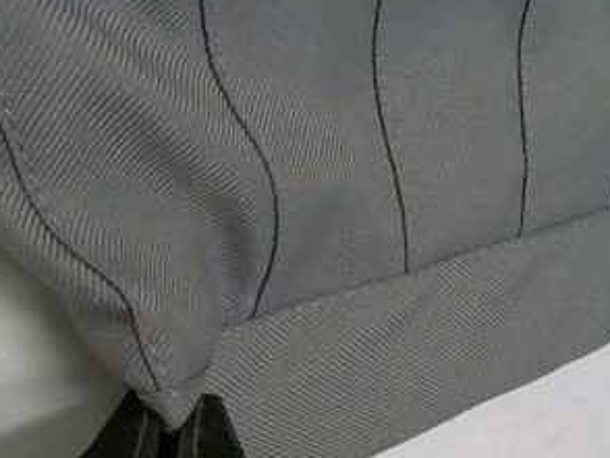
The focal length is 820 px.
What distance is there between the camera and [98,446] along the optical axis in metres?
0.107

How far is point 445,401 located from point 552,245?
5.1cm

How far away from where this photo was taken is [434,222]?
189 mm

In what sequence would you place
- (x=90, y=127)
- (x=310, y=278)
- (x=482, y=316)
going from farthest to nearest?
(x=482, y=316), (x=310, y=278), (x=90, y=127)

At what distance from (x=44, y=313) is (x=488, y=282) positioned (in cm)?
11.4

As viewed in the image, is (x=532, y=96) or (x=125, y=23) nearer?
(x=125, y=23)

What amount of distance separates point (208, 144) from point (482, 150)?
7.8 cm

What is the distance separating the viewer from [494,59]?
0.197 metres

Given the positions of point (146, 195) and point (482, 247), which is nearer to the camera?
point (146, 195)

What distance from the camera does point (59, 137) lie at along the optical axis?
124 millimetres

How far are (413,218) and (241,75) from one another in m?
0.055

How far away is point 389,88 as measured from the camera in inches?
6.95

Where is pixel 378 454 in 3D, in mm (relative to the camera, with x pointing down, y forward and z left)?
(54, 194, -18)

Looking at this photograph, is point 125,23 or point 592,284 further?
point 592,284

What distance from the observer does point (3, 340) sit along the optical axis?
5.07 inches

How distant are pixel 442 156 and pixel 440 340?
43 mm

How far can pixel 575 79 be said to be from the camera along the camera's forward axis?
0.711 ft

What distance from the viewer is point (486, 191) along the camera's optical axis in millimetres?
199

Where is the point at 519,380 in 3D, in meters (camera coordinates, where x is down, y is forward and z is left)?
(0.041, 0.224, -0.058)

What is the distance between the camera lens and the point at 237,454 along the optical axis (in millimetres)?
105

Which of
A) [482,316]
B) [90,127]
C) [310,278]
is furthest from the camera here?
[482,316]

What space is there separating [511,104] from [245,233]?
83 mm

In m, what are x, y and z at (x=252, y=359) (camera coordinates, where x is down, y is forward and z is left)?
(0.026, 0.161, 0.010)
